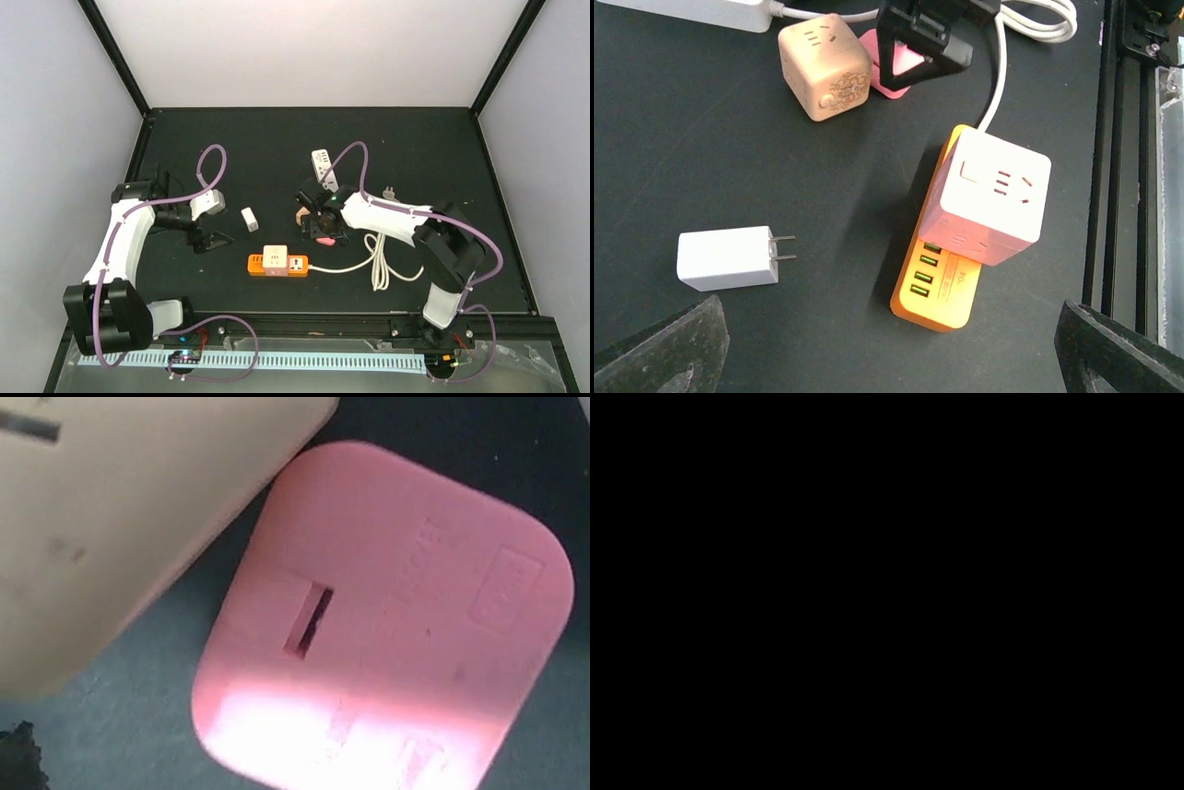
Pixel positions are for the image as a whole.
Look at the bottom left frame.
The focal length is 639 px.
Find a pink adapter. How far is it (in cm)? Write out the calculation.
Pixel: (389, 636)
Edges: (234, 580), (525, 702)
Apparent size = sqrt((525 - 234)**2 + (702 - 580)**2) = 316 px
Actual size ~ 5.6 cm
Distance from the camera = focal length * actual size / apparent size = 639 * 5.6 / 316 = 11.3 cm
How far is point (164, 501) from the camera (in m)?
0.07
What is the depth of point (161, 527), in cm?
7.0
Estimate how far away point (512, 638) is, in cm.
11.0
